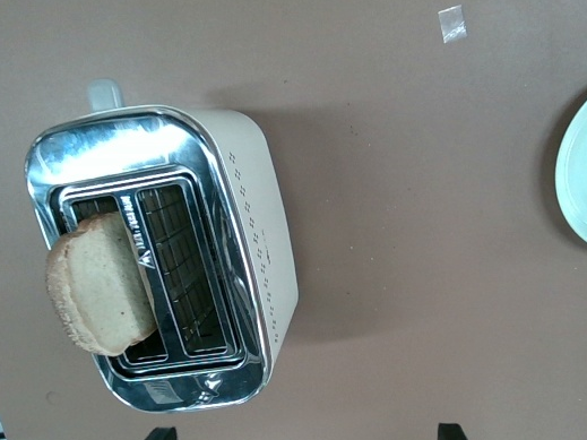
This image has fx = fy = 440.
Starting from the toaster, which way in the image do you go to reach the slice: up or down? Answer: down
Left or right: which lateral move takes the gripper away from the slice? Answer: right
which direction does the toaster need to go to line up with the gripper, right or left as seen in the picture? Answer: right
Moving 10cm along the pointing direction, do the gripper's fingertips undershoot the slice? Answer yes or no. Answer: yes
